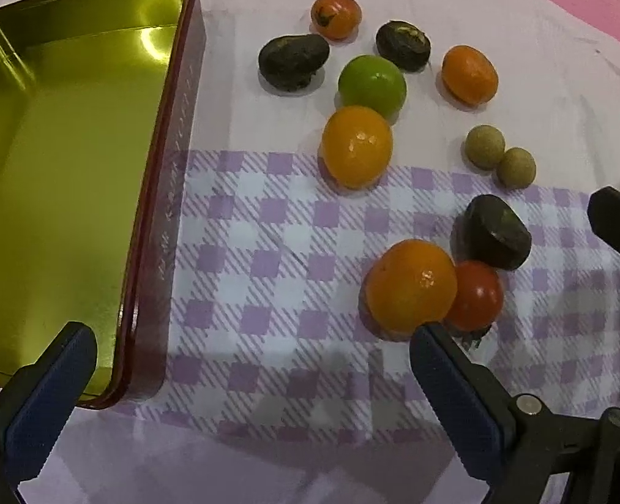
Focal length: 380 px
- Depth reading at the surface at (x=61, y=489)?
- That's 5.0 inches.
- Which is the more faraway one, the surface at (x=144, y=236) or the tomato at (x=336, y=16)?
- The tomato at (x=336, y=16), by depth.
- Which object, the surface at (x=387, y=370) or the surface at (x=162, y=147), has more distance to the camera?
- The surface at (x=387, y=370) is the farther one.
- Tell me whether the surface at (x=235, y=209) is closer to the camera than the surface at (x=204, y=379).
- no
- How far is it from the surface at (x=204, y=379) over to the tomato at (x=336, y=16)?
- That's roughly 8.5 inches.
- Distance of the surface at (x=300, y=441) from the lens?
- 5.9 inches or so.
